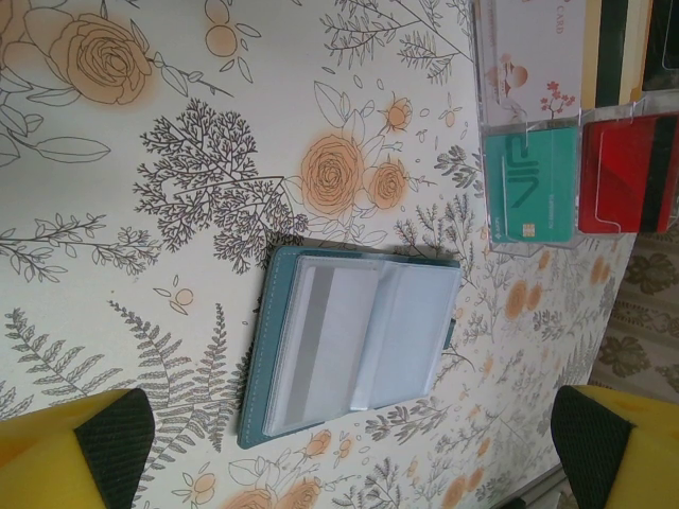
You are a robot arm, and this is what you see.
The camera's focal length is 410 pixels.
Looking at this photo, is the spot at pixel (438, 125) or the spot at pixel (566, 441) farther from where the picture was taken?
the spot at pixel (438, 125)

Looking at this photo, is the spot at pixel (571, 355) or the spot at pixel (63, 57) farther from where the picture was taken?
the spot at pixel (571, 355)

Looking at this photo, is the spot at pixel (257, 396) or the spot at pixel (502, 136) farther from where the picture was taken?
the spot at pixel (502, 136)

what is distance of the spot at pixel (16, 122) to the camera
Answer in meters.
0.123 metres

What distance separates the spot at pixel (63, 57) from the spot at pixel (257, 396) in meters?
0.156 metres

